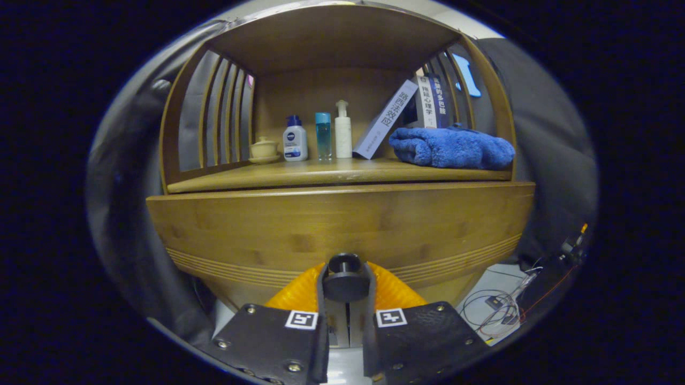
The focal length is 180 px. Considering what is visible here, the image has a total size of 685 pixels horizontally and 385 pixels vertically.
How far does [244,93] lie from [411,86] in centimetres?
48.6

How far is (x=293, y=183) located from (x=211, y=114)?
315 mm

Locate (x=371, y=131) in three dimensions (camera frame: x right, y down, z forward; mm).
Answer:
(53, -160, 333)

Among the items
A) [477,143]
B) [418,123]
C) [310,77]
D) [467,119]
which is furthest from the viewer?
[310,77]

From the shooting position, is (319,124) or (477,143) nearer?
(477,143)

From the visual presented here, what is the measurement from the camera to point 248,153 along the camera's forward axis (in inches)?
17.28

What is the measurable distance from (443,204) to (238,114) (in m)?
0.502

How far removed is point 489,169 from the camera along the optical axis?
0.183 meters

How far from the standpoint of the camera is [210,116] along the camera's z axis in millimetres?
247

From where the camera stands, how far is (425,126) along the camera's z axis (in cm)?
33.1

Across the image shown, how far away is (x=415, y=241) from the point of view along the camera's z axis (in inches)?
6.71

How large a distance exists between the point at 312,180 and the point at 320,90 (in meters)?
0.454

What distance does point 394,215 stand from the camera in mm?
161

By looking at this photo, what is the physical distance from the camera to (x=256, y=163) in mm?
399

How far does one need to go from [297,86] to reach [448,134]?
48.7 cm

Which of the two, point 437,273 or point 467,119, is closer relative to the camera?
point 437,273

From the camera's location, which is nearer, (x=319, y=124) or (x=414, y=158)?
(x=414, y=158)

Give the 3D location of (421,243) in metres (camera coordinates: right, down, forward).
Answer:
(0.082, 0.054, 0.171)

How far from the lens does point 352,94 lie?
449mm

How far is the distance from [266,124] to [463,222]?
564 millimetres

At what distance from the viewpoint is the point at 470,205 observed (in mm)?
161

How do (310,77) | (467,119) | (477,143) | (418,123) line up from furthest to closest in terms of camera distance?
1. (310,77)
2. (418,123)
3. (467,119)
4. (477,143)

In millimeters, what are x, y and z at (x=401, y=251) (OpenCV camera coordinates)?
(59, 63, 173)
